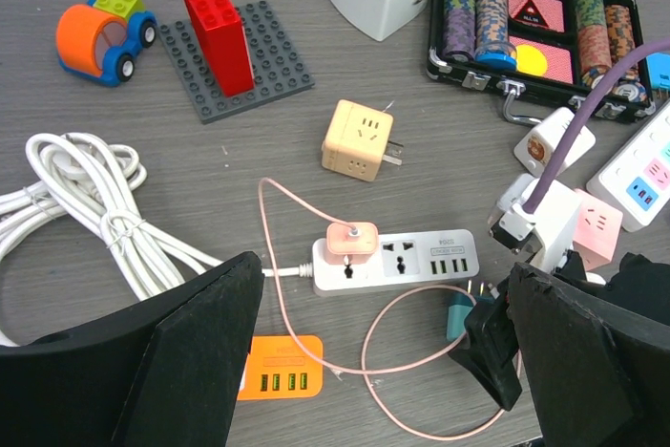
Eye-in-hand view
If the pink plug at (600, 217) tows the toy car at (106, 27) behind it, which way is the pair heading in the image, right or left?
right
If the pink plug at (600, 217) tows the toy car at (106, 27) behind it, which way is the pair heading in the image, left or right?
right
